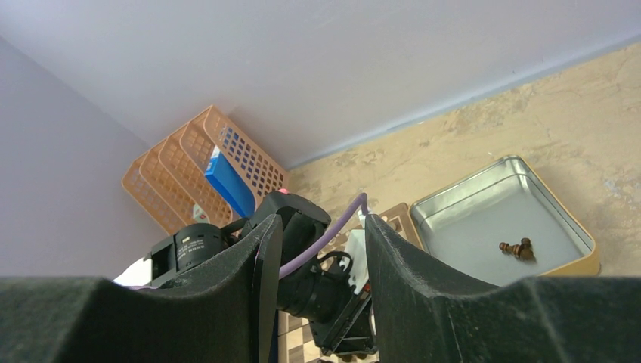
- 100 mm forward along the gripper axis — would that still leave it short of the shiny scratched metal tin at pixel [495, 208]?
= Yes
- Compared with the jaws, is the shiny scratched metal tin at pixel [495, 208] on the left or the right?
= right
